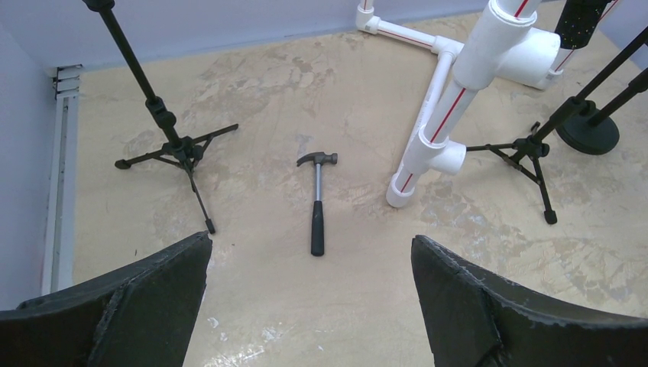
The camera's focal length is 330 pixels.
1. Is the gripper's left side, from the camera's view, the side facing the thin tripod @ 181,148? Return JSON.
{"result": "yes"}
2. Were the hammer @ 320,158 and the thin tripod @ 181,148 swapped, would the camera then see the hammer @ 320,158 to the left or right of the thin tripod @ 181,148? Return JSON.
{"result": "left"}
